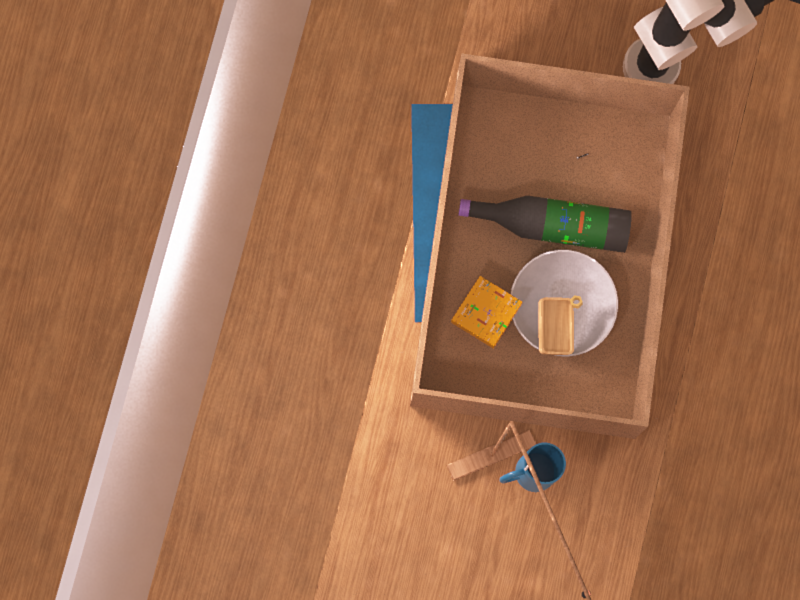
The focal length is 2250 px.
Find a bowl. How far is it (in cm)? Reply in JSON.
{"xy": [567, 283], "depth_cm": 399.5}
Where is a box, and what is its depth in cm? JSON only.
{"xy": [486, 312], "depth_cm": 390.9}
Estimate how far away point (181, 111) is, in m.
4.903
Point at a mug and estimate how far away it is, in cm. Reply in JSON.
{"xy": [543, 465], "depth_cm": 368.4}
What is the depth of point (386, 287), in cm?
484.6
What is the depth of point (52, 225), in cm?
484.8
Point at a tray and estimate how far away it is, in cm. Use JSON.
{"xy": [556, 326], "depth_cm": 391.8}
